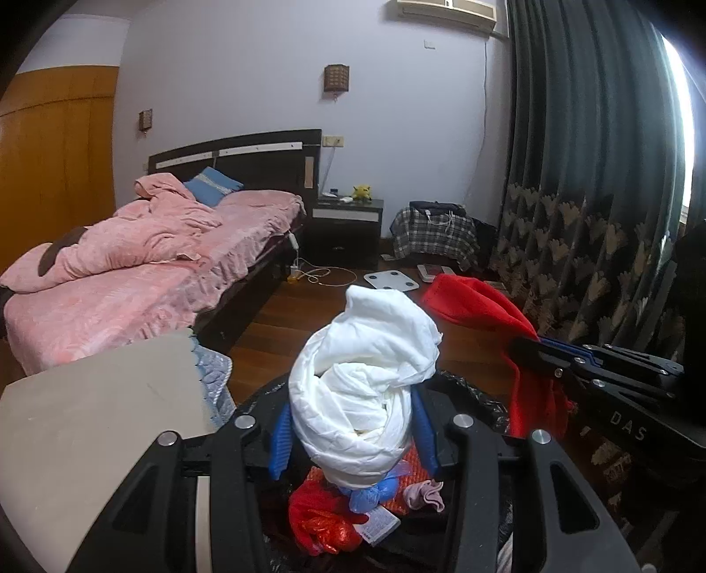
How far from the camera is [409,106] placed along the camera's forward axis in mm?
1660

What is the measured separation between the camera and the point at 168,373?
13.57 inches

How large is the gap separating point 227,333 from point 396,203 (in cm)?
158.3

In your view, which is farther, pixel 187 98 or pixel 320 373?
pixel 187 98

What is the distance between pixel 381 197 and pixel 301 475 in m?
2.014

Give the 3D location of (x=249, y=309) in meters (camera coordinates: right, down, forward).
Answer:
(-0.516, 0.047, 1.278)

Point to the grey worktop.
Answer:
[97, 414]

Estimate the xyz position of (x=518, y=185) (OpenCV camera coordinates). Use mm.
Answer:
(1095, -762, 1430)

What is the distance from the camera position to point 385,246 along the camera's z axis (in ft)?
6.834

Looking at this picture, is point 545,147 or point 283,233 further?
point 283,233

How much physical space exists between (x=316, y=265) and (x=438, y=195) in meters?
1.101

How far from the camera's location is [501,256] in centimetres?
173.9

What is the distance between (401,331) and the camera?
0.103 m

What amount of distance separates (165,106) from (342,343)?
127.71 inches

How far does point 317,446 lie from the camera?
0.272 ft

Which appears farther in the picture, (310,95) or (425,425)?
(310,95)

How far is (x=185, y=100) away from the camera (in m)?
1.707

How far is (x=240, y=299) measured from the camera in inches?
45.24

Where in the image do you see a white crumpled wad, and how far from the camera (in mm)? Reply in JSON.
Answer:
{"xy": [366, 384], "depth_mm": 93}
